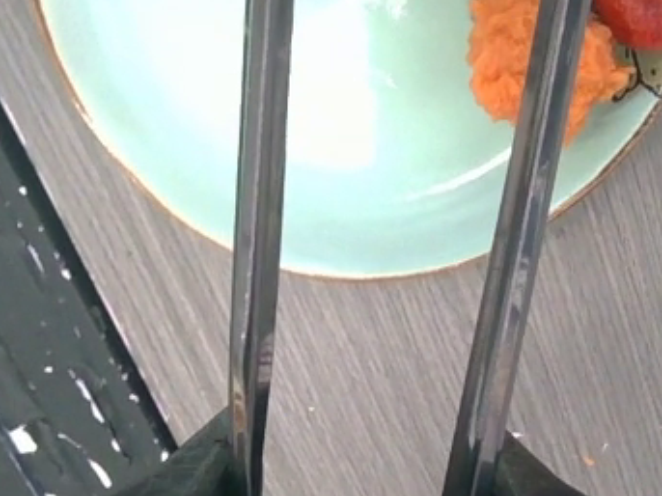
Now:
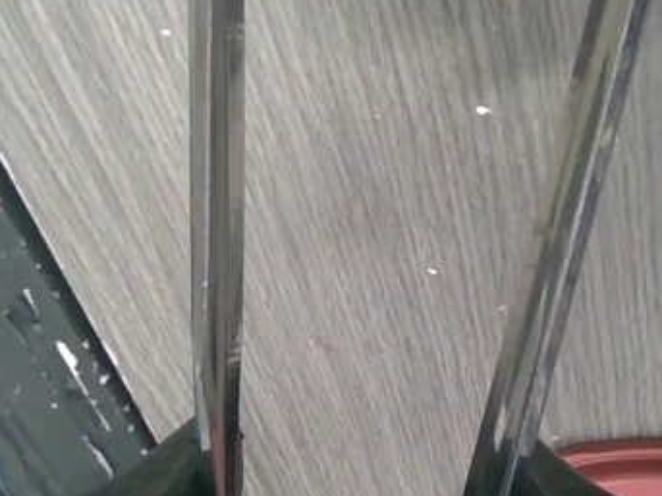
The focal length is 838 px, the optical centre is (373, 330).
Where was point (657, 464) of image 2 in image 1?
out of view
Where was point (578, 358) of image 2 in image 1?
out of view
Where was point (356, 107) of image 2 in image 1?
[433, 440]
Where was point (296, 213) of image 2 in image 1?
out of view
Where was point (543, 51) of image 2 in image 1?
[548, 396]
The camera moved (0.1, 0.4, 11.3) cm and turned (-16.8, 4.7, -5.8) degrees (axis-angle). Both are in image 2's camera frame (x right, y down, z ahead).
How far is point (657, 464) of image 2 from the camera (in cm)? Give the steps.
In image 1: out of view, so can't triangulate
Depth by eye ≈ 26.8 cm
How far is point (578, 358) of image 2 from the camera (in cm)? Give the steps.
In image 1: out of view, so can't triangulate
Depth by eye ≈ 25.1 cm
